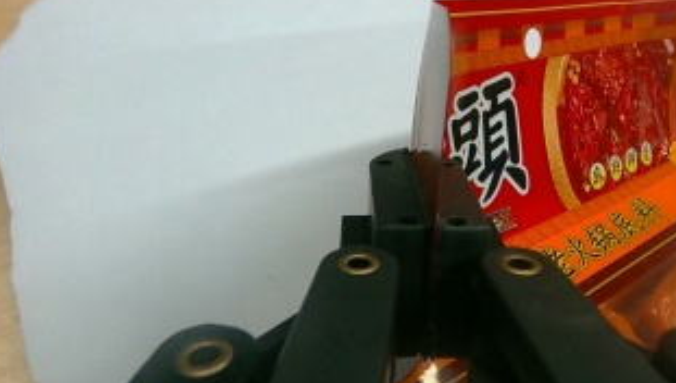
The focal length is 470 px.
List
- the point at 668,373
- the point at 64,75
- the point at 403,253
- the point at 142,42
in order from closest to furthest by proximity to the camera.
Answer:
the point at 668,373 → the point at 403,253 → the point at 64,75 → the point at 142,42

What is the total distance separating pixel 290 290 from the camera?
17.2cm

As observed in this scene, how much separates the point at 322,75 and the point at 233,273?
0.400 ft

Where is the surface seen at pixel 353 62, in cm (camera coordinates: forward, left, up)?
(26.1, -0.9, 7.0)

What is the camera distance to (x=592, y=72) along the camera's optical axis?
13.7cm

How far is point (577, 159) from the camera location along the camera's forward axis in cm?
14.0

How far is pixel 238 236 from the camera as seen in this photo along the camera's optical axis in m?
0.18

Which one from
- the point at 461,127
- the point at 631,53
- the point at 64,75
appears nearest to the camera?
the point at 461,127

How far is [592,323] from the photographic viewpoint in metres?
0.06

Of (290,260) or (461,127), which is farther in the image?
(290,260)

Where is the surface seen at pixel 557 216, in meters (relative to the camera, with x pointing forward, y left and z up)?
(0.138, -0.067, -0.008)

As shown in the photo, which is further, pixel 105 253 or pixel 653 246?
pixel 105 253

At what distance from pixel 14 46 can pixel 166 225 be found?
12.1 centimetres

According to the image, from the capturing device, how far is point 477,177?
126 millimetres

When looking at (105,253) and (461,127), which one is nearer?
(461,127)

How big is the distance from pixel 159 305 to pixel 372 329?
121mm

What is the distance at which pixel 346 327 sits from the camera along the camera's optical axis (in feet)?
0.20

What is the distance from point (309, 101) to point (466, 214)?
16.3cm

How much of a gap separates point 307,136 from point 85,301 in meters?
0.11

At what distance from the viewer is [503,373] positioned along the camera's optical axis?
0.07 m

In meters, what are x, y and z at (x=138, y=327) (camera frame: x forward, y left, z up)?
(0.157, 0.064, -0.044)

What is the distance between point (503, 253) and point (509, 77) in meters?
0.06

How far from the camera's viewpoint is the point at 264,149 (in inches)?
8.39
